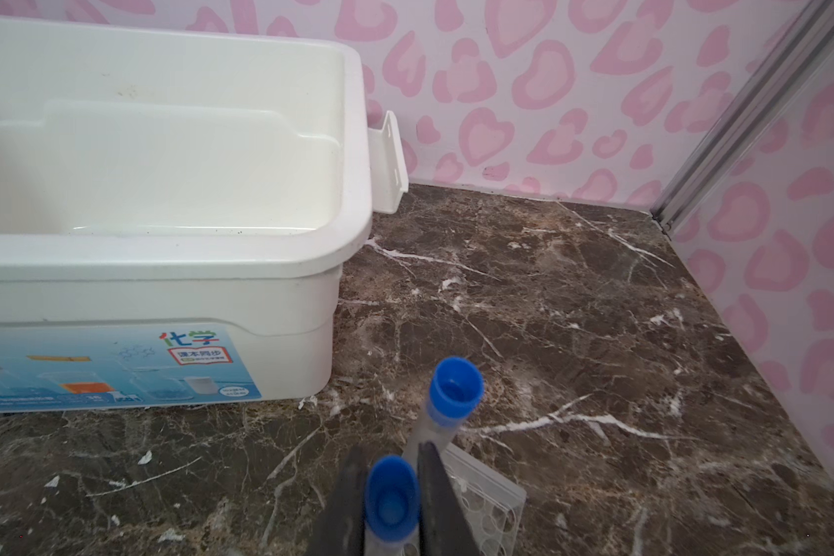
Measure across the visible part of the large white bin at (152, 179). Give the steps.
Actual size ≈ 25.7 cm
Edges: (162, 31), (162, 404)
Size in the image = 404 - 31 = 373 px
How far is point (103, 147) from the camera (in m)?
0.29
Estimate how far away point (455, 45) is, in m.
0.38
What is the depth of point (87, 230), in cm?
34.0
